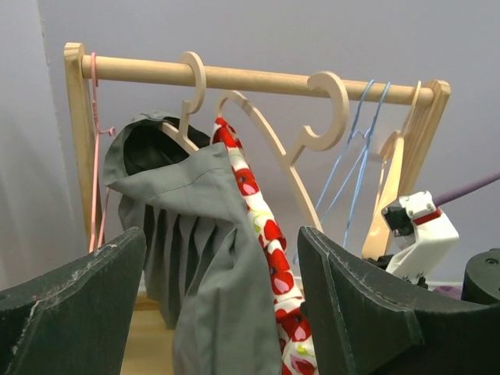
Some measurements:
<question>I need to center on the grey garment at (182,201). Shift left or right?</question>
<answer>I'd say left.</answer>
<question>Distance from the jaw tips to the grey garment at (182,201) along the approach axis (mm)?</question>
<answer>Around 183 mm forward.</answer>
